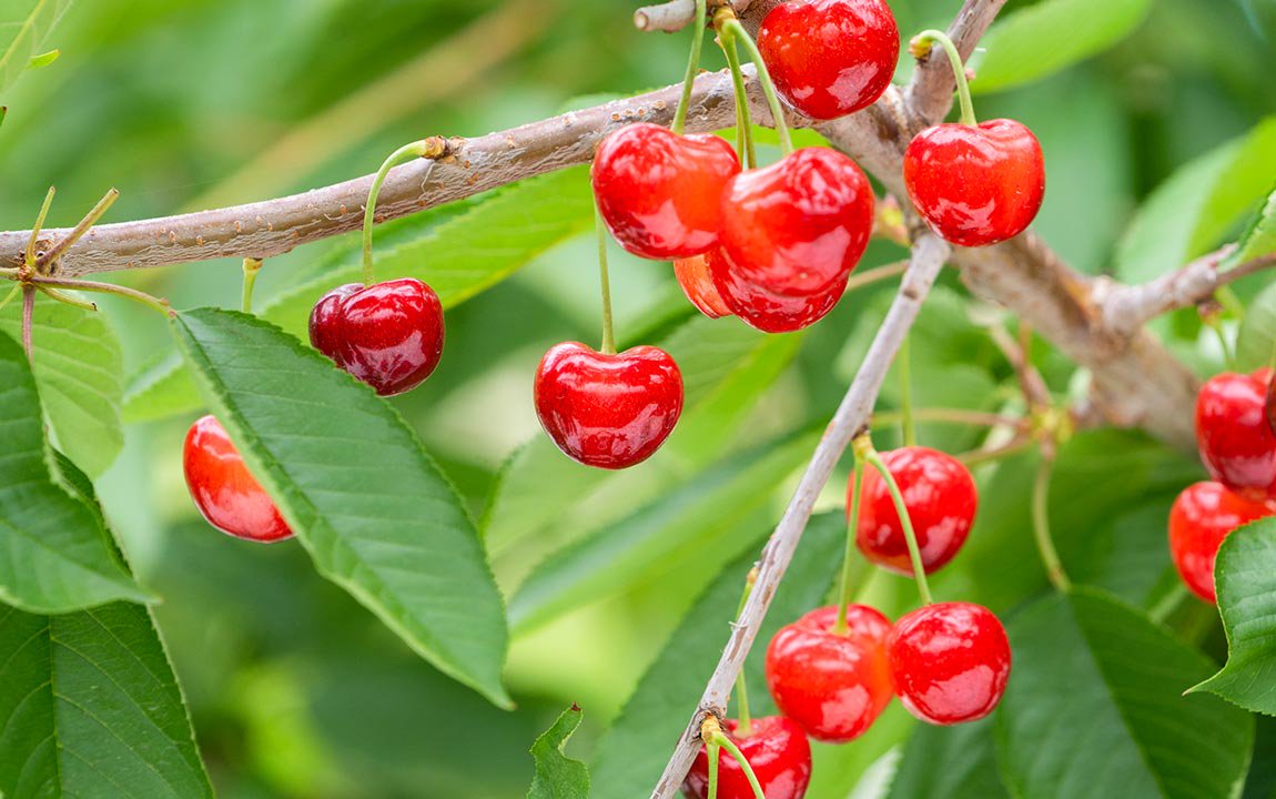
From the lens, the green leaf located at (354, 489) is about 11.6 inches away.
The green leaf located at (354, 489) lies at a distance from the red cherry located at (662, 189) of about 2.5 inches.
Seen from the camera, of the point at (801, 89) and the cherry stem located at (900, 512) the further one is the cherry stem located at (900, 512).
Given the point at (929, 79) and the red cherry located at (662, 189), the farther one from the lens is the point at (929, 79).
The direct distance between the point at (929, 79) and the cherry stem located at (900, 512) works out to 2.9 inches.
In this image, the depth of the point at (809, 263) is roughly 11.1 inches.
